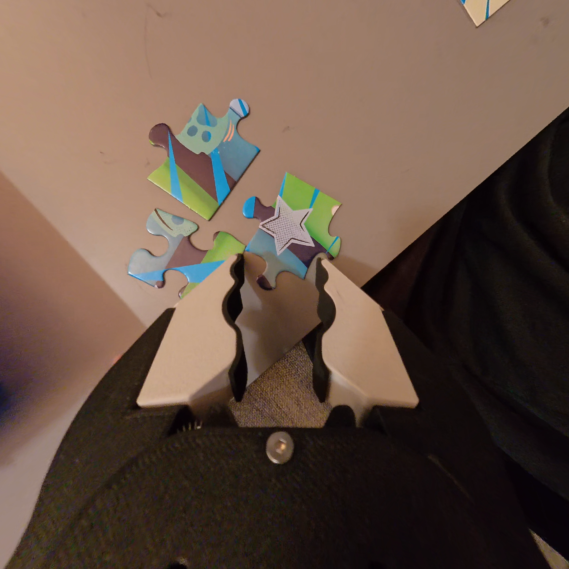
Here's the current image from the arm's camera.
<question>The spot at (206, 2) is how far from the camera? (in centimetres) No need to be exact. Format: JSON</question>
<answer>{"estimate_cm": 15}</answer>
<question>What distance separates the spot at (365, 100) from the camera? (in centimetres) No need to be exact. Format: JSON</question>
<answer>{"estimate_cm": 16}</answer>
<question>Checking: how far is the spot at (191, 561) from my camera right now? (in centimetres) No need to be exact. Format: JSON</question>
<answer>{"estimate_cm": 4}</answer>
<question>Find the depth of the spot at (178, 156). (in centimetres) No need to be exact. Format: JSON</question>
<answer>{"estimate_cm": 15}</answer>
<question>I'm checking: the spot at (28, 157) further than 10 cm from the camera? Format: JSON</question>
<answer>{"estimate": true}</answer>
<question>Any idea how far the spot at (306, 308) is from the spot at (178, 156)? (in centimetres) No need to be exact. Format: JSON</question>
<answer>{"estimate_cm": 13}</answer>
